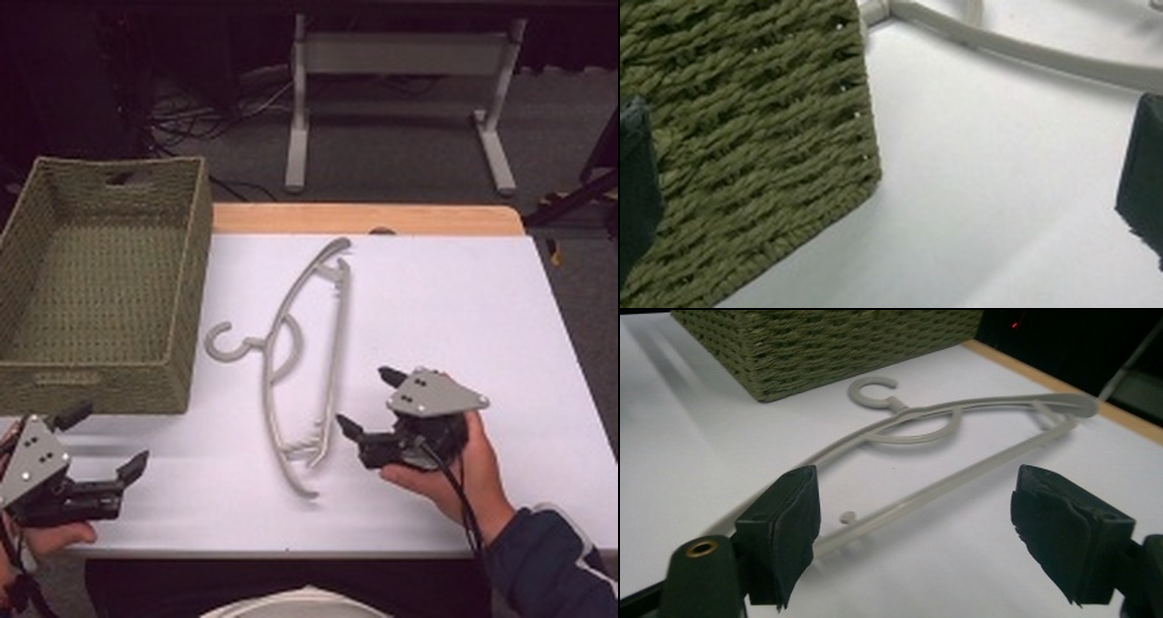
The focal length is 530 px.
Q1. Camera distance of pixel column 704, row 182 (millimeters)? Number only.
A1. 155

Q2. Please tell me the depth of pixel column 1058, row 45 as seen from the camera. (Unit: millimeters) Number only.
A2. 293

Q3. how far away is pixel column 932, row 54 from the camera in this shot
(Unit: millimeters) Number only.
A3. 294

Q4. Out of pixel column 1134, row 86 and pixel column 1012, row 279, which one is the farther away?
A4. pixel column 1134, row 86

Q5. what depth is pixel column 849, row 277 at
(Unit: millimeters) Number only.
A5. 189

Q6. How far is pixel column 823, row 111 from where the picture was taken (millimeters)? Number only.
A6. 176

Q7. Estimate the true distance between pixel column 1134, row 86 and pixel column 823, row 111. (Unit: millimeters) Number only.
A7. 157

